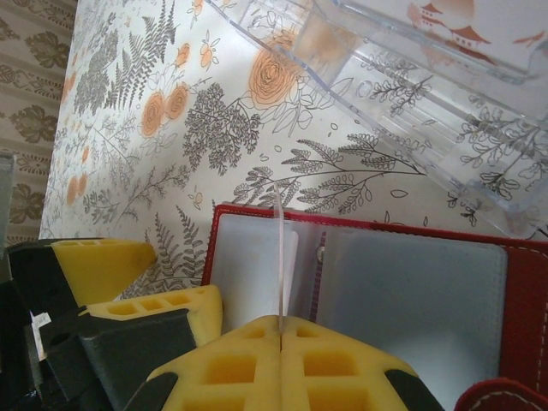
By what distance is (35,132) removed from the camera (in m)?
0.58

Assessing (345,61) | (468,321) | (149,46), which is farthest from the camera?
(149,46)

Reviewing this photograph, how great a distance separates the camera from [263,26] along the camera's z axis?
0.646 ft

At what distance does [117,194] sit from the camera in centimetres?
31.5

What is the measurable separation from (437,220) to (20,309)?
0.19 m

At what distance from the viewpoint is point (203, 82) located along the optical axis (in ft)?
0.77

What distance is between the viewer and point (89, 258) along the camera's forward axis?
0.21m

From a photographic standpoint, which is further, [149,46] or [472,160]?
[149,46]

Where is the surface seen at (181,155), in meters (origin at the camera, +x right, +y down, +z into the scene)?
(-0.069, -0.036, 0.242)

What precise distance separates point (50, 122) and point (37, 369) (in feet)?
1.96

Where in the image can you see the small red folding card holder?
[518,295]

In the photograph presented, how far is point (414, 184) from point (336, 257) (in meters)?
0.04

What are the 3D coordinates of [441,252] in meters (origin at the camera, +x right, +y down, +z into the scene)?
(0.051, 0.015, 0.103)

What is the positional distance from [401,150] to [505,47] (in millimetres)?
45

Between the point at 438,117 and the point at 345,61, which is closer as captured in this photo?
the point at 438,117

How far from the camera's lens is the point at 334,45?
156mm

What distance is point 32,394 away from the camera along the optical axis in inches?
4.77

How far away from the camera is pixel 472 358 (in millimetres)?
93
